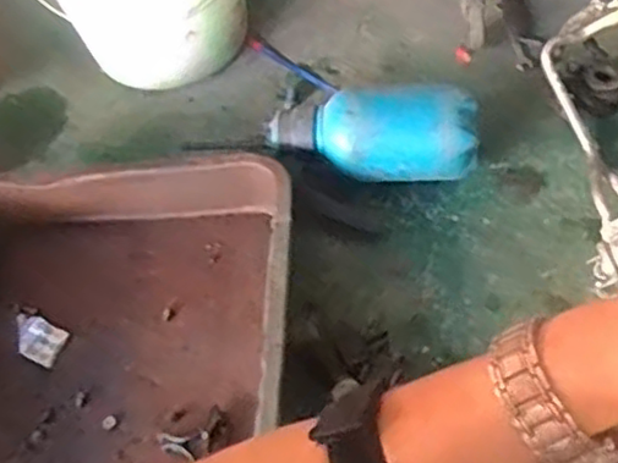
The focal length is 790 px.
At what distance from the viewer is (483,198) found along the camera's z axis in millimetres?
1063

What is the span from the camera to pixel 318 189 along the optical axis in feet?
3.474

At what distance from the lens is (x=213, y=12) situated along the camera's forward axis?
3.877 feet

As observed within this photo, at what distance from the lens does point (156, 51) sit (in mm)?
1218

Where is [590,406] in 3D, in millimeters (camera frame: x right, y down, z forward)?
(95, 59, 264)

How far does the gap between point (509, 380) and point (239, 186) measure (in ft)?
2.690

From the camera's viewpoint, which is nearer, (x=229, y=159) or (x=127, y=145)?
(x=229, y=159)

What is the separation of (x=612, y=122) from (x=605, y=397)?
953mm

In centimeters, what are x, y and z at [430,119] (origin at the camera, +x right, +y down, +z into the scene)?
(14.9, -13.9, 95.7)

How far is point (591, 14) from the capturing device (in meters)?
1.082

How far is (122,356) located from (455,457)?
0.803 m

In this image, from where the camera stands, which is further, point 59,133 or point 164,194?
point 59,133

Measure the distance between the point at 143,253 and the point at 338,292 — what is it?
0.250 m

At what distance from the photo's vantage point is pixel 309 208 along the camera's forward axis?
1.050m

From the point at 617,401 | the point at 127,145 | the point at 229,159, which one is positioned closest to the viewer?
the point at 617,401

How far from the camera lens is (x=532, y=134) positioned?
1.090 metres

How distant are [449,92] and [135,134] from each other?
471 mm

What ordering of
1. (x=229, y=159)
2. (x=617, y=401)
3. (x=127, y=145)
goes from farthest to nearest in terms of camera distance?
(x=127, y=145)
(x=229, y=159)
(x=617, y=401)

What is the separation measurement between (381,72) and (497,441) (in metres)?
1.007

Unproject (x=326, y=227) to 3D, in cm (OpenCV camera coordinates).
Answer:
(2.4, -0.6, 104.9)

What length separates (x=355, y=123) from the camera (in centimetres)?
102.1

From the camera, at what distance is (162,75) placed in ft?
4.094

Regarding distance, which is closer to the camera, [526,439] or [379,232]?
[526,439]
